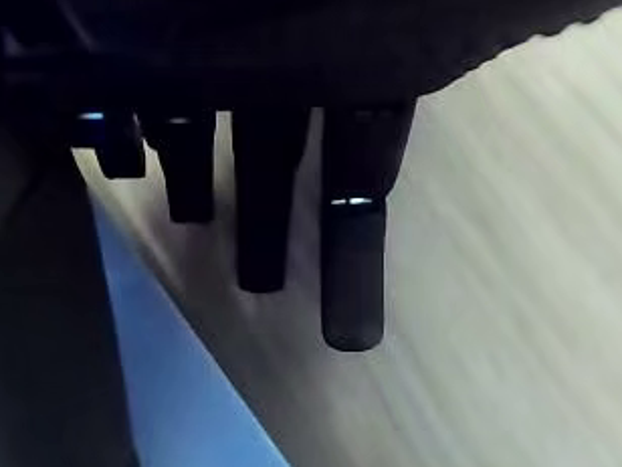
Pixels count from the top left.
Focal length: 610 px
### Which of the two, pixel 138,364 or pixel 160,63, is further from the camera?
Looks like pixel 138,364.

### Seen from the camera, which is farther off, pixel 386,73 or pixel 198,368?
Pixel 198,368 sits farther back.

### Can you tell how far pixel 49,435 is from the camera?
It's about 0.058 meters away.

